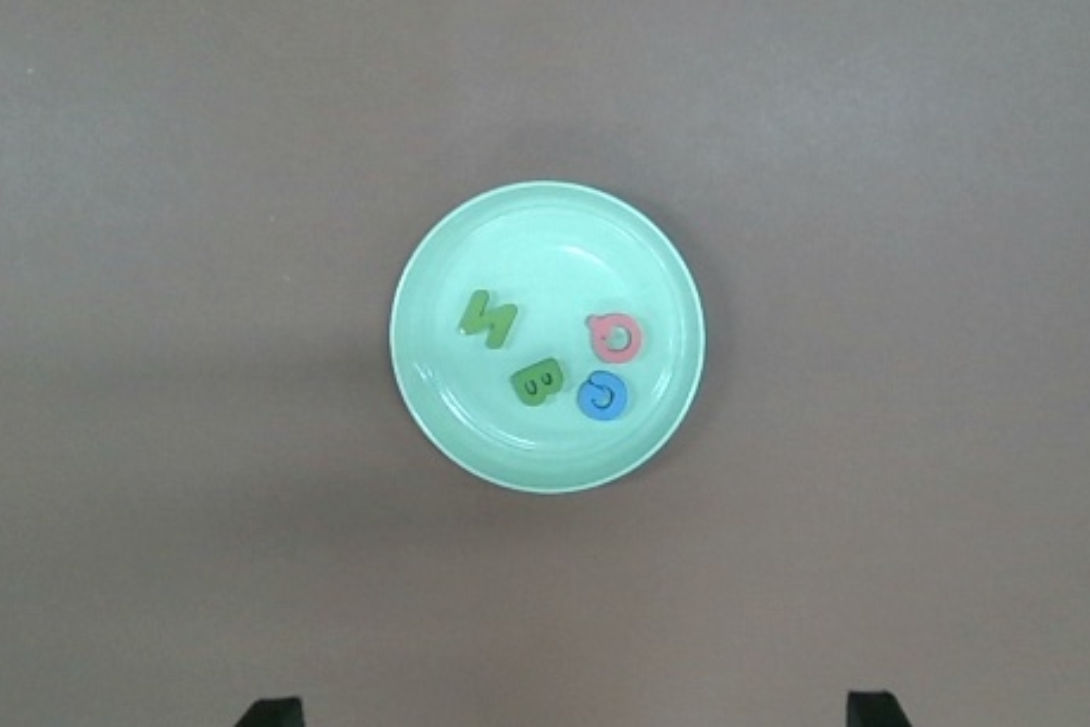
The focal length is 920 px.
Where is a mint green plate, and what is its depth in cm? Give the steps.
Pixel: (549, 324)
Endpoints: (436, 225), (658, 447)
Size in the image = sqrt((658 - 436)^2 + (447 - 225)^2) = 314 px
Real size: about 19.7 cm
Distance from the camera = focal length * real size / size in the image = 920 * 19.7 / 314 = 57.7 cm
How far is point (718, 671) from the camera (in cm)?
64.4
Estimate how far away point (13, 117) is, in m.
0.585
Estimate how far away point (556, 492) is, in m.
0.623
